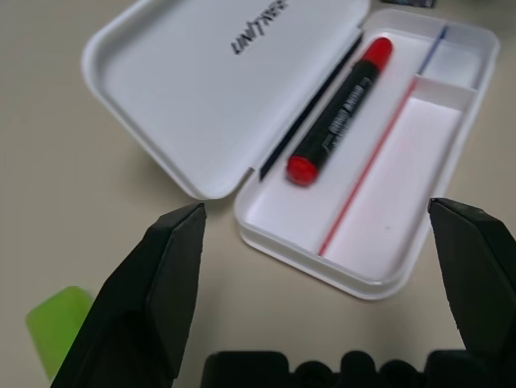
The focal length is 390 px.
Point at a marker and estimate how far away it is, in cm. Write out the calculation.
Position in the image: (324, 135)
Edge pixels: (329, 103), (353, 118)
Apparent size = sqrt((353 - 329)^2 + (118 - 103)^2) = 28 px
Real size ≈ 1.6 cm
Depth = focal length * real size / apparent size = 390 * 1.6 / 28 = 22.3 cm
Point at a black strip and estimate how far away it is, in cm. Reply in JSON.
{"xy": [313, 102], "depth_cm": 23.8}
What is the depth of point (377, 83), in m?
0.252
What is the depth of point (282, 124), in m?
0.224
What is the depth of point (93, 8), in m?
0.330
